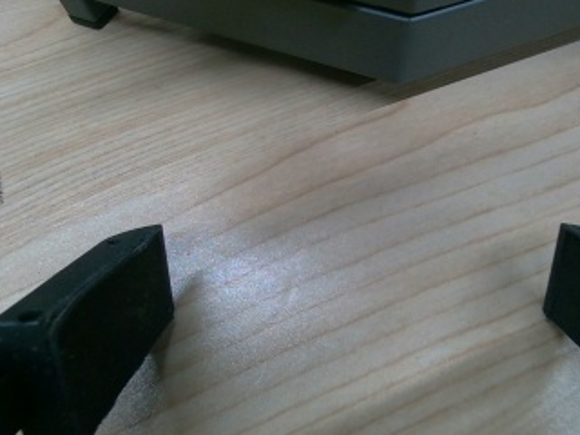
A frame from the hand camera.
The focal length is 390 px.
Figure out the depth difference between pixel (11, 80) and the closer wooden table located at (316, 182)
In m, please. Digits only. 0.042
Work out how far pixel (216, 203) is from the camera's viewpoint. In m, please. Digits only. 0.156
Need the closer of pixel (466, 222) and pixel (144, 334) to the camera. pixel (144, 334)
